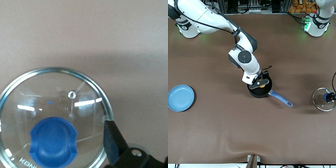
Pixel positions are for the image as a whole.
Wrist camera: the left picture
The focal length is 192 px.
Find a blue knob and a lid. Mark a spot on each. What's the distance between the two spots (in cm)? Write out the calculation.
Blue knob: at (52, 142), depth: about 22.1 cm
Lid: at (51, 121), depth: about 22.3 cm
Difference in the image plane: about 2.4 cm
Depth difference = 22.3 - 22.1 = 0.2 cm
Distance = sqrt(difference in the image plane^2 + depth difference^2) = sqrt(2.4^2 + 0.2^2) = 2.4 cm
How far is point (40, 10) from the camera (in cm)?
27.6
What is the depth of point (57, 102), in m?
0.28
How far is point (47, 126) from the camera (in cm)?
22.2
